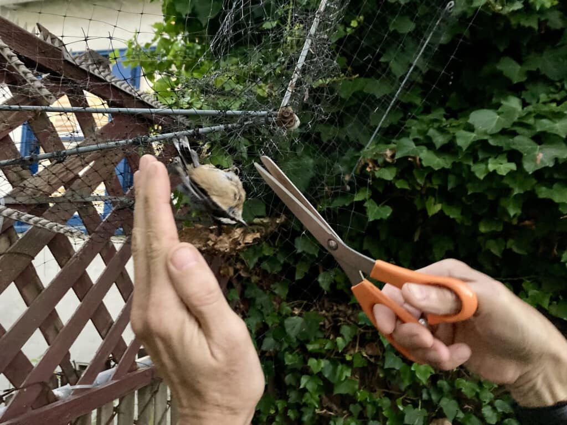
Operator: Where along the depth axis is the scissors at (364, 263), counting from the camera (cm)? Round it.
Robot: around 40 centimetres
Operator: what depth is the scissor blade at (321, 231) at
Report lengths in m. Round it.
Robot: around 0.41 metres
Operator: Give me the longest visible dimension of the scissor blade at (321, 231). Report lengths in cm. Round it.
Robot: around 11 centimetres
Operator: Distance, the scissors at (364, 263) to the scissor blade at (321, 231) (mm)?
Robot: around 39 millimetres
